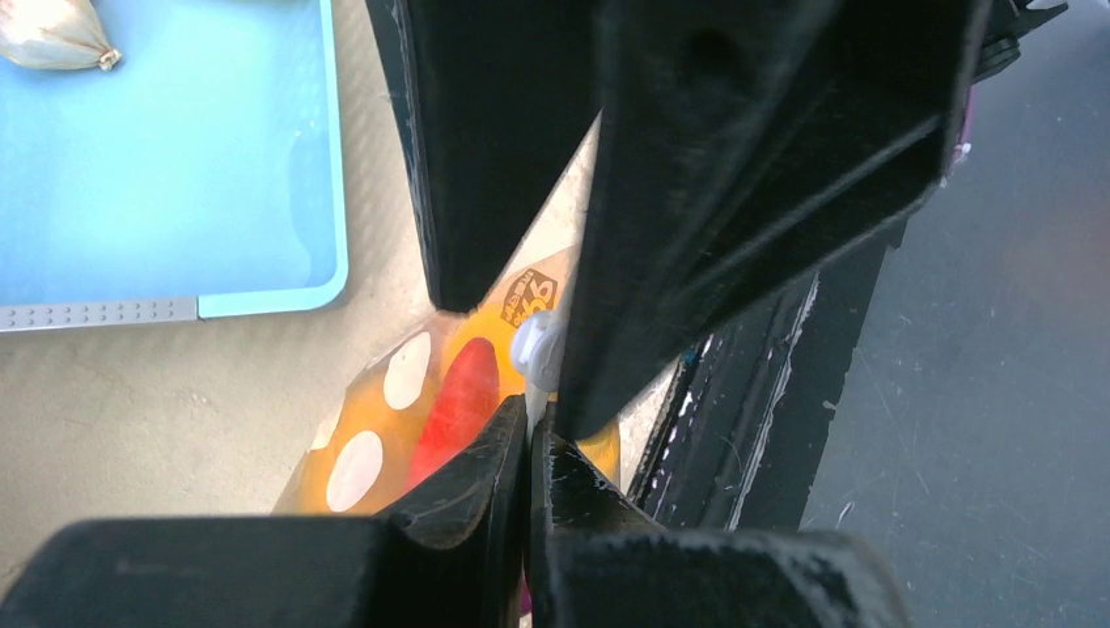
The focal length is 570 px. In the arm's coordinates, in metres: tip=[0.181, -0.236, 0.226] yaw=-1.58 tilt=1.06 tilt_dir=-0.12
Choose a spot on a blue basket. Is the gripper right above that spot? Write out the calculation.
Blue basket: at (172, 157)
Spot straight below the gripper: (534, 409)
Offset right in the picture: about -0.189 m
Offset up in the picture: about 0.153 m
Picture right, in the arm's axes = (cos(yaw), sin(yaw)) = (cos(-1.58), sin(-1.58)) = (-0.009, -1.000)
Picture up, in the arm's axes = (-sin(yaw), cos(yaw)) = (1.000, -0.009)
Move = offset right * picture right + offset up * picture up = -0.189 * (-0.009, -1.000) + 0.153 * (1.000, -0.009) = (0.155, 0.188) m
New position = tip + move = (0.181, -0.236) + (0.155, 0.188) = (0.336, -0.048) m
Distance to move = sqrt(0.155^2 + 0.188^2) = 0.244 m
Lined up (within 0.02 m)? 0.244 >= 0.02, so no
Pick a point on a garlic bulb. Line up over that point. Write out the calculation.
Garlic bulb: at (51, 32)
Spot straight below the gripper: (534, 409)
Offset right in the picture: about -0.236 m
Offset up in the picture: about 0.200 m
Picture right, in the arm's axes = (cos(yaw), sin(yaw)) = (cos(-1.58), sin(-1.58)) = (-0.009, -1.000)
Picture up, in the arm's axes = (-sin(yaw), cos(yaw)) = (1.000, -0.009)
Move = offset right * picture right + offset up * picture up = -0.236 * (-0.009, -1.000) + 0.200 * (1.000, -0.009) = (0.202, 0.234) m
New position = tip + move = (0.181, -0.236) + (0.202, 0.234) = (0.383, -0.002) m
Distance to move = sqrt(0.202^2 + 0.234^2) = 0.309 m
Already lined up (within 0.02 m)? 0.309 >= 0.02, so no
